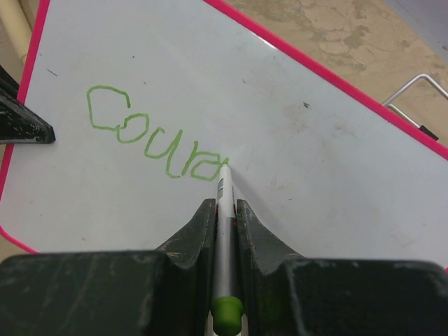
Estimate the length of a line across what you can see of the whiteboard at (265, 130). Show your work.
True span: about 27.1 cm
Endpoints: (49, 122), (426, 136)
Span in pixels = sqrt((426 - 49)^2 + (136 - 122)^2) = 377 px
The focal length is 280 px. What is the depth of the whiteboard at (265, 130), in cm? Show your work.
Depth = focal length * true span / span in pixels = 280 * 27.1 / 377 = 20.1 cm
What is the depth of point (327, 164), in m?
0.19
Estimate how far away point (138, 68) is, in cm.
19.1
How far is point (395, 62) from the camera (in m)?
0.40
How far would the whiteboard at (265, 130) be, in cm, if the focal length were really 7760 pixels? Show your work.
Depth = focal length * true span / span in pixels = 7760 * 27.1 / 377 = 557.8 cm
